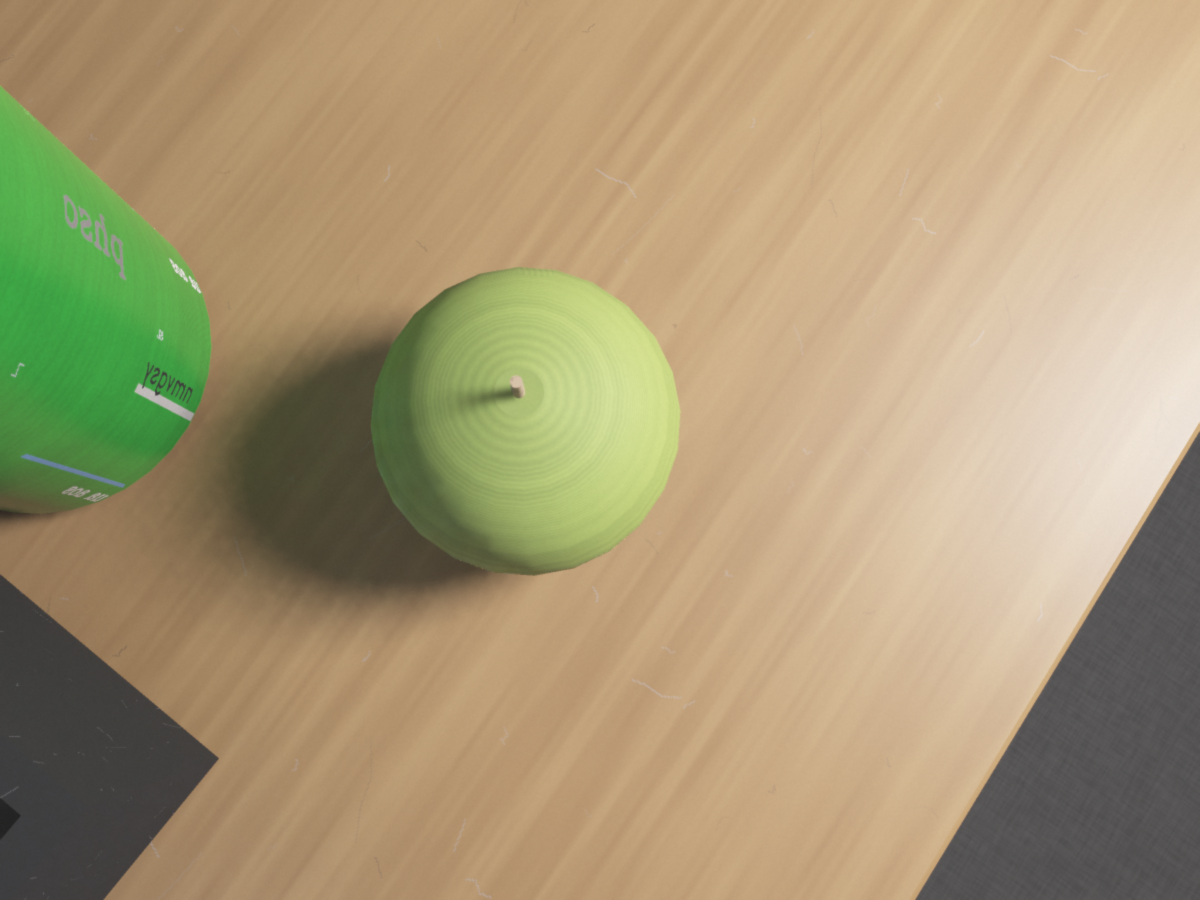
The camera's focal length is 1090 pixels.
<question>What depth does the camera see the surface at (687,435) at?
Options: 13 centimetres | 29 centimetres | 19 centimetres | 44 centimetres</question>
<answer>29 centimetres</answer>
<question>What depth does the camera see the surface at (13,476) at?
Options: 6 centimetres | 24 centimetres | 12 centimetres</question>
<answer>24 centimetres</answer>
<question>What depth does the camera see the surface at (109,807) at?
Options: 12 centimetres | 38 centimetres | 22 centimetres</question>
<answer>22 centimetres</answer>
<question>What depth does the camera see the surface at (107,402) at?
Options: 3 centimetres | 24 centimetres | 12 centimetres | 6 centimetres</question>
<answer>24 centimetres</answer>
<question>What depth does the camera see the surface at (489,312) at?
Options: 38 centimetres | 23 centimetres</question>
<answer>23 centimetres</answer>
<question>What depth does the camera see the surface at (909,413) at?
Options: 29 centimetres | 58 centimetres</question>
<answer>29 centimetres</answer>
<question>Next, the distance between the surface at (687,435) and the surface at (909,413).
Options: 10 centimetres | 15 centimetres | 6 centimetres | 4 centimetres</question>
<answer>6 centimetres</answer>
